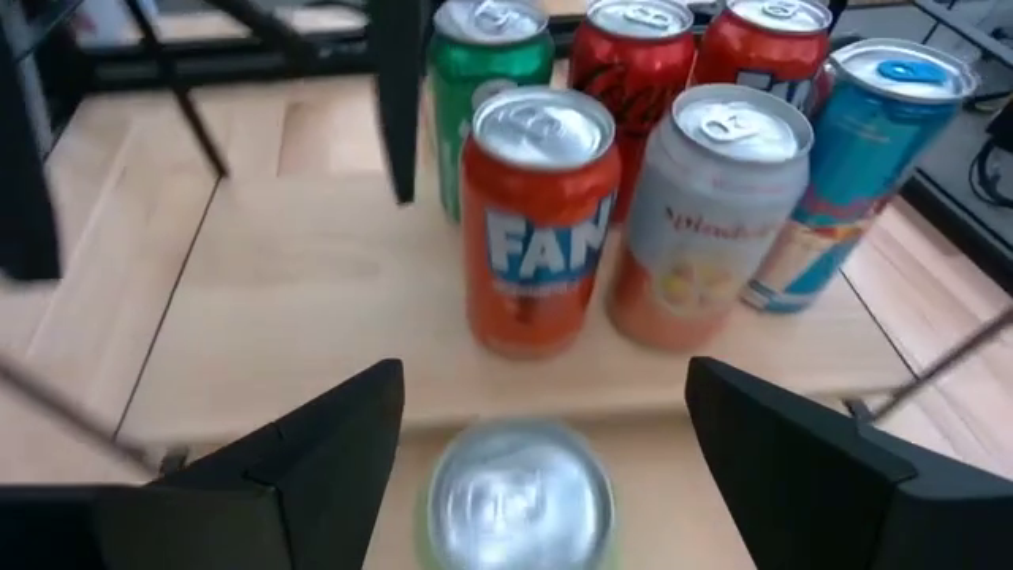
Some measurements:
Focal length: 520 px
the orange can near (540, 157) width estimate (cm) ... 5.7
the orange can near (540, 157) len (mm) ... 122
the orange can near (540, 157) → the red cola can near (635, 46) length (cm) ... 10.3
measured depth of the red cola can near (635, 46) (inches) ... 9.6
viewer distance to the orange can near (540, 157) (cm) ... 18.4
